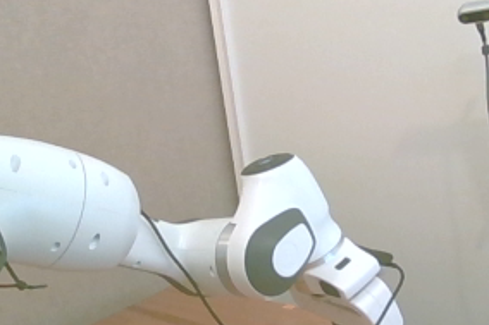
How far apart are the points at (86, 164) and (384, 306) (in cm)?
40.2
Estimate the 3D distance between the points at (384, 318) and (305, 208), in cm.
16.4
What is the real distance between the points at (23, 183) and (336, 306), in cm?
46.4
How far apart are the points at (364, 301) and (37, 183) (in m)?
0.415
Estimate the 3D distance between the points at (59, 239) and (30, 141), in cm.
8.5
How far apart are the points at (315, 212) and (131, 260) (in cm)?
22.2
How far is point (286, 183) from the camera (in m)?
0.783
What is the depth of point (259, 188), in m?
0.776
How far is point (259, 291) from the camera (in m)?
0.746
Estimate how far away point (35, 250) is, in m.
0.555
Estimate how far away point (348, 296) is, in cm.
79.6
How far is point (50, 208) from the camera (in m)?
0.545
